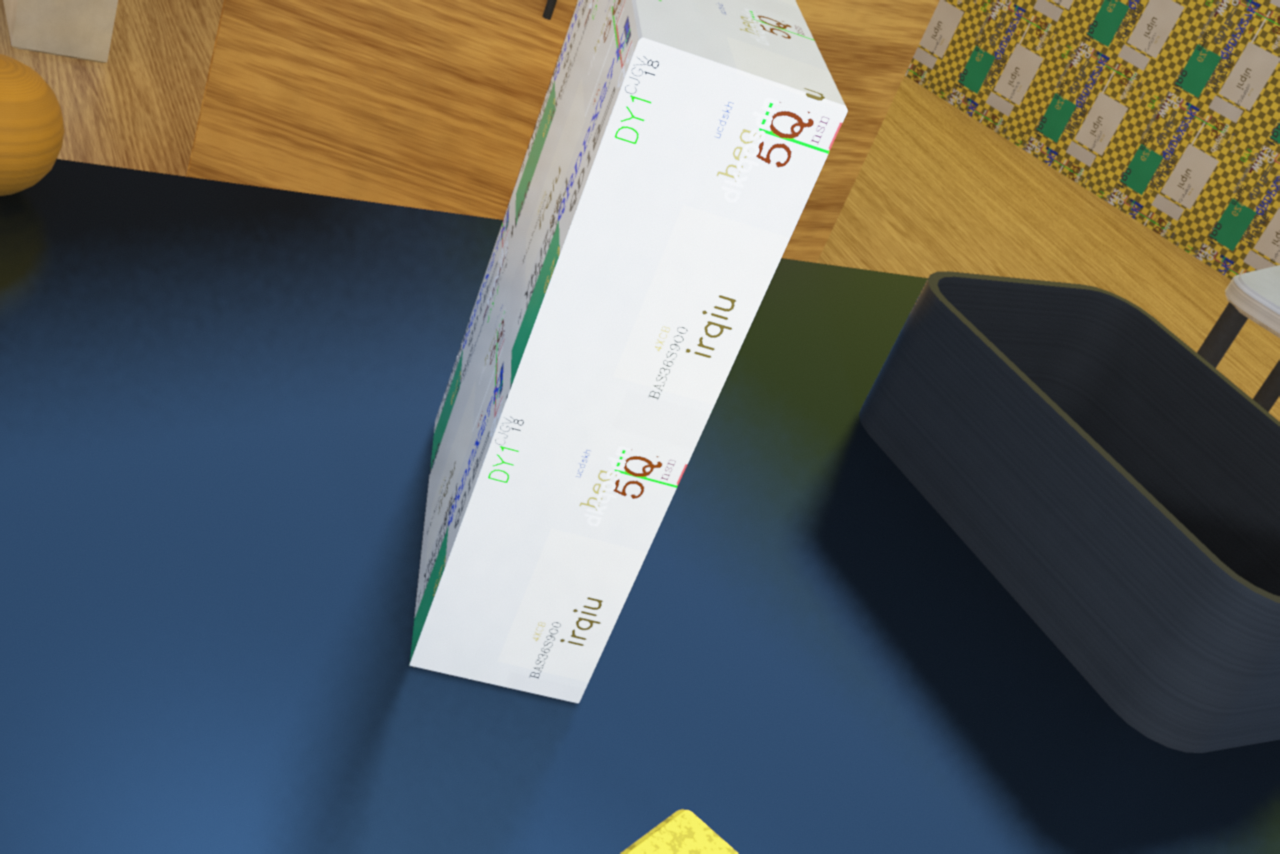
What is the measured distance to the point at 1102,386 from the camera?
798 mm

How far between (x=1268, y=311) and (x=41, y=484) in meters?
1.498

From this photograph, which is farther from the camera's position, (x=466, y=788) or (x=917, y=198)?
(x=917, y=198)

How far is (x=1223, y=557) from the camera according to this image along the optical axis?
73.5 centimetres

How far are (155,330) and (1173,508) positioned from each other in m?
0.501

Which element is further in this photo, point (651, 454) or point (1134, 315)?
point (1134, 315)

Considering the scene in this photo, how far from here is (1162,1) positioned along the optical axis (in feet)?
10.897

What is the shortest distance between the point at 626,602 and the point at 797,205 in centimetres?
20.1

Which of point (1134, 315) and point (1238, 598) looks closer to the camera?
point (1238, 598)

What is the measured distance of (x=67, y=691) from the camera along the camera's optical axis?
1.396 feet

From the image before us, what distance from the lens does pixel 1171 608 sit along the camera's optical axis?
1.914 feet

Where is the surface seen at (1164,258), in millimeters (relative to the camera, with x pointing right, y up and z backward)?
(1156, 371, -3276)

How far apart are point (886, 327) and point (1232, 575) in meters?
0.316

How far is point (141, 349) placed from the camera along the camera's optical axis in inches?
22.65

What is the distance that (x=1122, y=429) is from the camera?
787 millimetres

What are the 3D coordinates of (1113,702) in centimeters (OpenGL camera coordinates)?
(19.3, -11.2, -60.6)

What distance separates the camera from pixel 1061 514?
0.630 m
